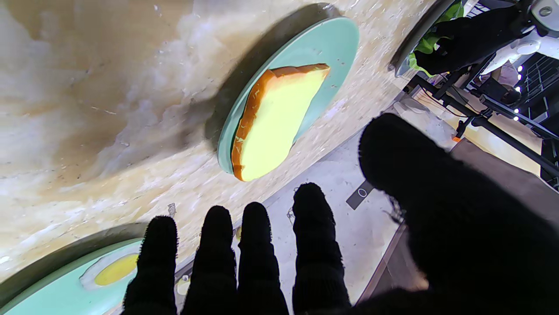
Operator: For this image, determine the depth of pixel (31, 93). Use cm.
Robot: About 9.5 centimetres
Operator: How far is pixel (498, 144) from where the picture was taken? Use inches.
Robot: About 39.2 inches
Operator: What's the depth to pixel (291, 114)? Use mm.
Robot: About 247 millimetres
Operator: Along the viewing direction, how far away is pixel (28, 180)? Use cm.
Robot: About 12.2 centimetres
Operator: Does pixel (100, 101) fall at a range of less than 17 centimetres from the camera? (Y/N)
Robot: Y
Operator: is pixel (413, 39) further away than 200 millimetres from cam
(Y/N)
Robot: Y
